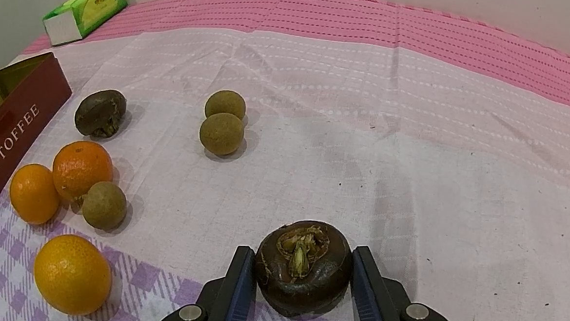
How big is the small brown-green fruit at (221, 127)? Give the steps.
Physical size ≈ 2.4 cm
Edges: (221, 112), (221, 155)
Size in the image = 155 − 112 = 43 px
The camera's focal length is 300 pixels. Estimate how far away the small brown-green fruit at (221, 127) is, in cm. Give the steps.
Depth = focal length × physical size / size in the image = 300 × 2.4 / 43 = 16.7 cm
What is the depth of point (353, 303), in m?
0.115
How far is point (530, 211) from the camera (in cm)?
13.9
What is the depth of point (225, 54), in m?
0.248
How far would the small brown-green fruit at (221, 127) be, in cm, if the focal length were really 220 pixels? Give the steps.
Depth = focal length × physical size / size in the image = 220 × 2.4 / 43 = 12.3 cm
